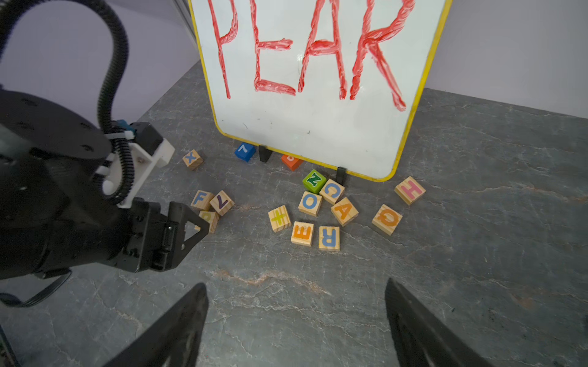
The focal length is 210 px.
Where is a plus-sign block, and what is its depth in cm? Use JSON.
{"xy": [280, 222], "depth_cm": 32.1}
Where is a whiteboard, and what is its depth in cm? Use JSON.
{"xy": [340, 121], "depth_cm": 29.9}
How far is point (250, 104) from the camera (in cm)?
35.7
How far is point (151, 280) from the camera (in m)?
0.328
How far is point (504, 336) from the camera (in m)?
0.226
